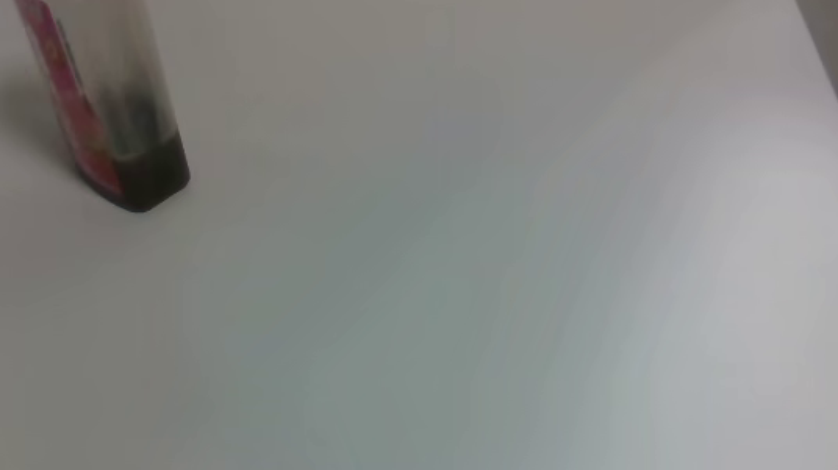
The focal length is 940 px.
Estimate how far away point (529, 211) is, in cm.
47.1
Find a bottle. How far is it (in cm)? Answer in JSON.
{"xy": [105, 88], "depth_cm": 42.3}
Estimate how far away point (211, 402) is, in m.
0.393
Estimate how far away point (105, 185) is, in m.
0.463
